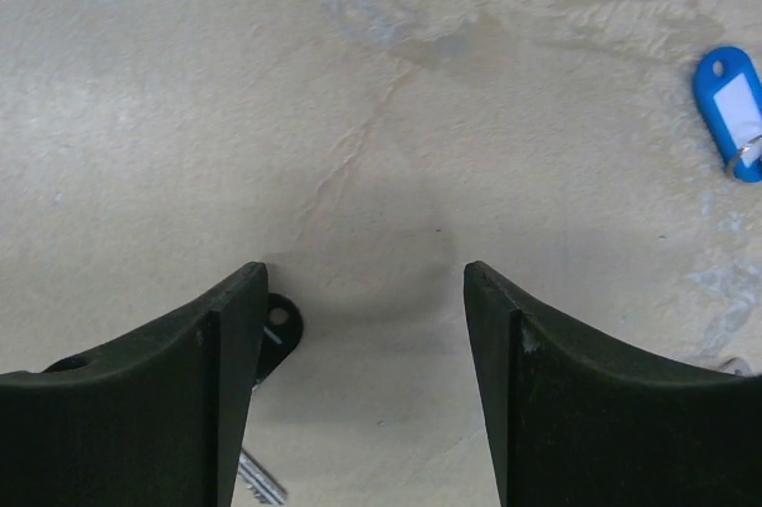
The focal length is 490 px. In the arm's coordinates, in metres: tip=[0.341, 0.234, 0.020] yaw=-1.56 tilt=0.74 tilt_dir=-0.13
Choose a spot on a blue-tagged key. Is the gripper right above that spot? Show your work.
Blue-tagged key: at (727, 88)
Spot straight below the gripper: (362, 266)
Gap right in the picture: about 0.118 m
Gap up in the picture: about 0.056 m
Picture right, in the arm's axes = (cos(yaw), sin(yaw)) = (cos(-1.56), sin(-1.56)) = (0.011, -1.000)
Picture up, in the arm's axes = (-sin(yaw), cos(yaw)) = (1.000, 0.011)
Move = gap right * picture right + gap up * picture up = 0.118 * (0.011, -1.000) + 0.056 * (1.000, 0.011) = (0.057, -0.117) m
Target = tip + move = (0.341, 0.234) + (0.057, -0.117) = (0.398, 0.117) m
Length of the move = sqrt(0.057^2 + (-0.117)^2) = 0.130 m
Lined up (within 0.02 m)? 0.130 >= 0.02, so no
